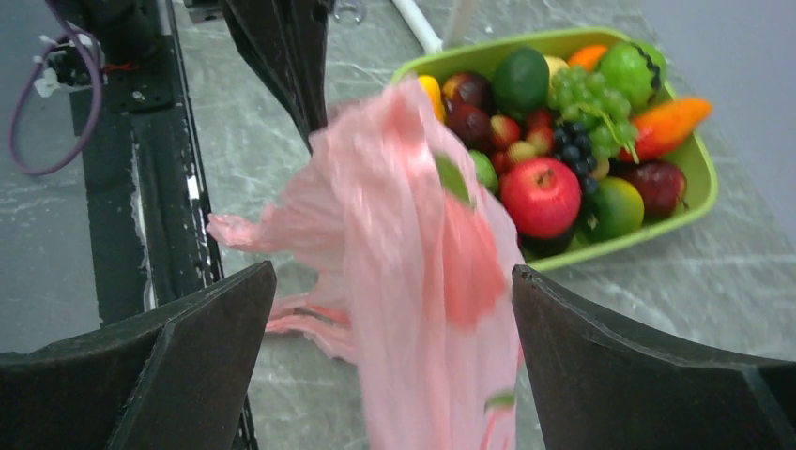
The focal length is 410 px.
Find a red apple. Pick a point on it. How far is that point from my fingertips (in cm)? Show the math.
Where the fingertips would meet: pixel (389, 274), depth ~ 14.9 cm
Red apple: pixel (540, 187), depth ~ 39.7 cm
Ahead = object depth - fingertip depth = 39.7 - 14.9 = 24.8 cm
Right of the fingertips ~ 13.7 cm
Down from the fingertips ~ -5.3 cm
Total distance = sqrt(ahead**2 + right**2 + down**2) = sqrt(24.8**2 + 13.7**2 + (-5.3)**2) = 28.8 cm
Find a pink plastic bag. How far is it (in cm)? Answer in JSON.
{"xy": [413, 255], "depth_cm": 11.6}
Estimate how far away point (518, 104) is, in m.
0.458
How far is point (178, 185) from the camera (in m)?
0.478
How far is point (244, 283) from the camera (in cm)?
12.4
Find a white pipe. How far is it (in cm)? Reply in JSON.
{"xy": [426, 37], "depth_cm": 56.0}
